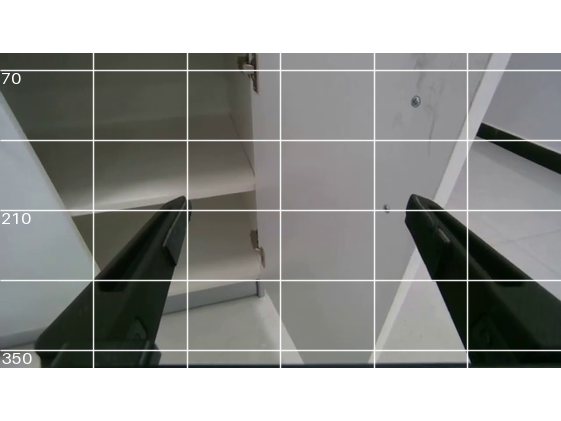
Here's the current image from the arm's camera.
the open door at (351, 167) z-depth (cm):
28.4
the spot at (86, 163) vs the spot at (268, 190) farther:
spot at (86, 163)
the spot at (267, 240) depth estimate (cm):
63.5
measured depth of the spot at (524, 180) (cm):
130.7
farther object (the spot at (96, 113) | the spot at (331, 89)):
spot at (96, 113)
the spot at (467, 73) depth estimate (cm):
16.2
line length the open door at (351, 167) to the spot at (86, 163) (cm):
67.1
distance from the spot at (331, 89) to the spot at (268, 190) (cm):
28.6
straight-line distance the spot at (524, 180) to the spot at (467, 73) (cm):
154.6
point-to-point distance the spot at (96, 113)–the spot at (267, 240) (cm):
67.6
